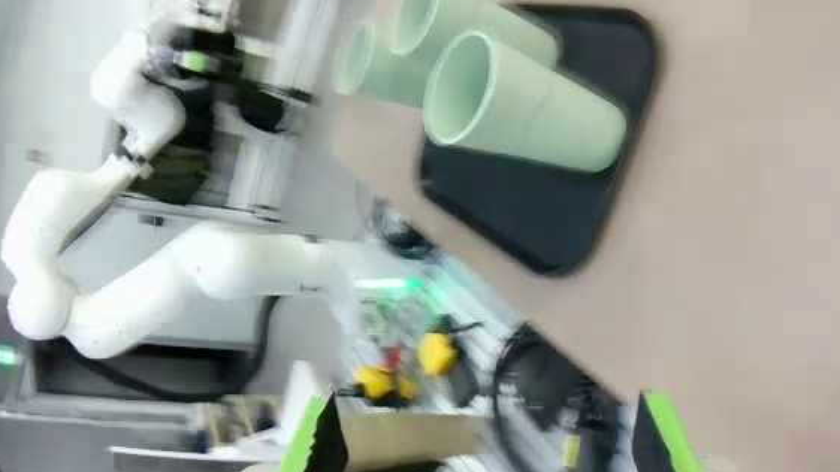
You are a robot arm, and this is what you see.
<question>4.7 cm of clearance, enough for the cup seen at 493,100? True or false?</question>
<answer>false</answer>
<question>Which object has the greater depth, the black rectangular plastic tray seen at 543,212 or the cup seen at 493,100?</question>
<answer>black rectangular plastic tray</answer>
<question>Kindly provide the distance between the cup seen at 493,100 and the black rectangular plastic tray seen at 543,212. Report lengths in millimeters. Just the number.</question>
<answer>193</answer>
